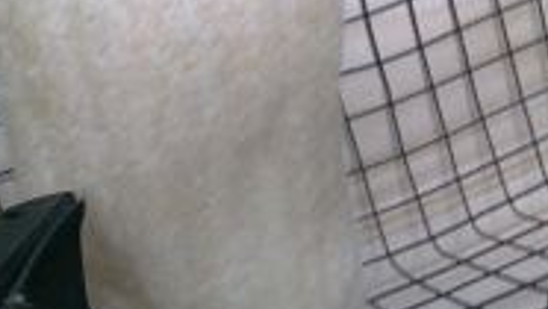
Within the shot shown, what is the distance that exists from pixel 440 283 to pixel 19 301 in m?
0.138

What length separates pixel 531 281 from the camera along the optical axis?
7.47 inches

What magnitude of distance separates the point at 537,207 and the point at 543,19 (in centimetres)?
5.5

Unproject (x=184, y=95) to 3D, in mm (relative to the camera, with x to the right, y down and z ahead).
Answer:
(-14, -9, 97)

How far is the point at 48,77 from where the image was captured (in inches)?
3.85

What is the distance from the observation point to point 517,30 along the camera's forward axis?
188mm

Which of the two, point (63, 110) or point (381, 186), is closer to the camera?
point (63, 110)

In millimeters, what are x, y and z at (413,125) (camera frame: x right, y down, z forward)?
(39, -8, 180)

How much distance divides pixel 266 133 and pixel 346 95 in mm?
77

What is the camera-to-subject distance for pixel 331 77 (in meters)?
0.110

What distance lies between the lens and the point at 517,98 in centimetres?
18.8

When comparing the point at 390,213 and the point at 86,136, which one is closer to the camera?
the point at 86,136

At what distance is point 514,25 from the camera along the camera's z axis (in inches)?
7.38

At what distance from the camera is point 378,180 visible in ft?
0.584

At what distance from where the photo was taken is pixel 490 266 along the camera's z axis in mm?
186

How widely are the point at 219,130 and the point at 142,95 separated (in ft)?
0.042

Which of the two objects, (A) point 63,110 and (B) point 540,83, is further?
(B) point 540,83

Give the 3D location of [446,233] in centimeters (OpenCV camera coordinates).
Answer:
(4.9, 2.3, 18.1)

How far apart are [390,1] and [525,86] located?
0.159 ft

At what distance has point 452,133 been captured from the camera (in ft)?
0.601
